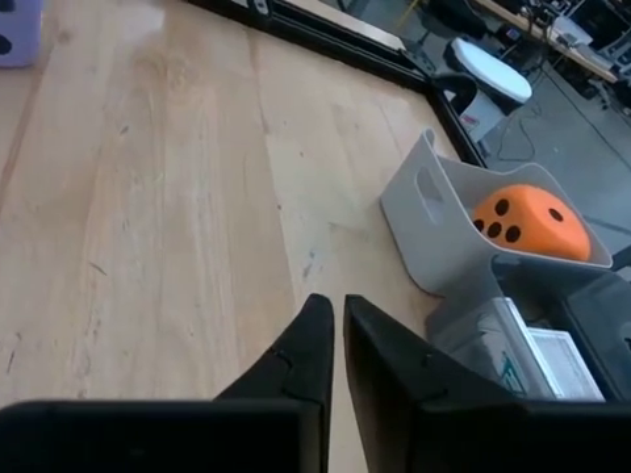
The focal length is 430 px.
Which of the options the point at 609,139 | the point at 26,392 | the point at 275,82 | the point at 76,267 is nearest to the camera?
the point at 26,392

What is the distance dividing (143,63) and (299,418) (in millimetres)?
422

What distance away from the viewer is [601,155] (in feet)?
13.655

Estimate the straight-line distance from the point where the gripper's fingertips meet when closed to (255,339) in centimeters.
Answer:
17.5

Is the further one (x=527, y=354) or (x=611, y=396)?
(x=611, y=396)

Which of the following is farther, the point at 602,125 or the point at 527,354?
the point at 602,125

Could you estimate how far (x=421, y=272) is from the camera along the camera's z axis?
37.2cm

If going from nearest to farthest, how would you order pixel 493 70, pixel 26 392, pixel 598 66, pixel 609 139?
pixel 26 392, pixel 493 70, pixel 598 66, pixel 609 139

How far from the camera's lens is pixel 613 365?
0.397 metres

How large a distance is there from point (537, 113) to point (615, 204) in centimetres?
107.0

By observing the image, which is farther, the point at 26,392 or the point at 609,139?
the point at 609,139

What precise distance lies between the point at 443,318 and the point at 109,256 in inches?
9.63

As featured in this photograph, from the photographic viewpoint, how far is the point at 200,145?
1.168 ft

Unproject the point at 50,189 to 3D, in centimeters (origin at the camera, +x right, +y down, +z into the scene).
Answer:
(-16.9, -3.0, 26.2)

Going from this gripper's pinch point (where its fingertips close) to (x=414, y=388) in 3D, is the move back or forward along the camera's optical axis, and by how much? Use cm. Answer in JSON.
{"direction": "back", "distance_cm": 4.8}

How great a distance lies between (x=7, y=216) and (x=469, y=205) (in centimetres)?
43.0

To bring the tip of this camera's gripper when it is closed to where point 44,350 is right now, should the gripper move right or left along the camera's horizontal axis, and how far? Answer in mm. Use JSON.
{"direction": "left", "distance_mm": 143}

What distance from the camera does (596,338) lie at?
0.411 meters

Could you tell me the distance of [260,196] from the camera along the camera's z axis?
0.355m

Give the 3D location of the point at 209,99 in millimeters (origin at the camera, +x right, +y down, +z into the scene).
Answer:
(-101, -130, 400)

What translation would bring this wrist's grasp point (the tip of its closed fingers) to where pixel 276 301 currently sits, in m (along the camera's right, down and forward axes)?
(-0.033, 0.027, 0.189)

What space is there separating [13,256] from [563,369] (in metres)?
0.384

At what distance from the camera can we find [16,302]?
21.4 centimetres

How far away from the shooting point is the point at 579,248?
0.392 metres

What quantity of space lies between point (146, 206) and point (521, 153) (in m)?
3.374

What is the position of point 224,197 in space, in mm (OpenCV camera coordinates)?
(-72, -31, 333)

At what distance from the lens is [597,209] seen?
3.252 m
